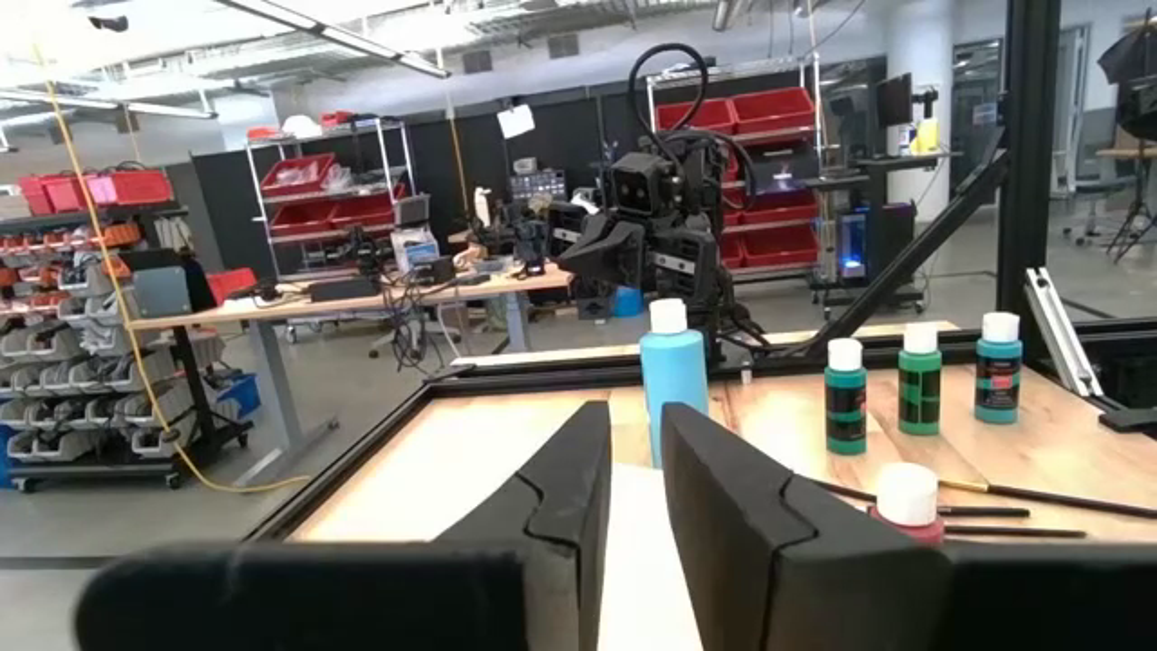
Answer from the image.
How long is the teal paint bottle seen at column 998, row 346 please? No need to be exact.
Around 0.10 m.

